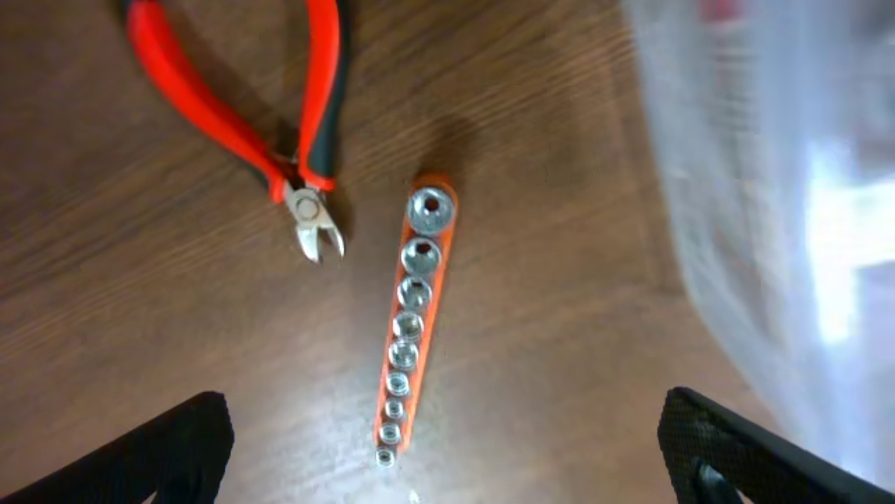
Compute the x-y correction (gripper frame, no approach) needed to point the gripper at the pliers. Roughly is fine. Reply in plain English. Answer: To line the gripper up with the pliers, it should move 9 cm to the left and 6 cm up.
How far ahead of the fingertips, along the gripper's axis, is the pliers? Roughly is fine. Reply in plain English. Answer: The gripper's remaining advance to be level with the pliers is 9 cm.
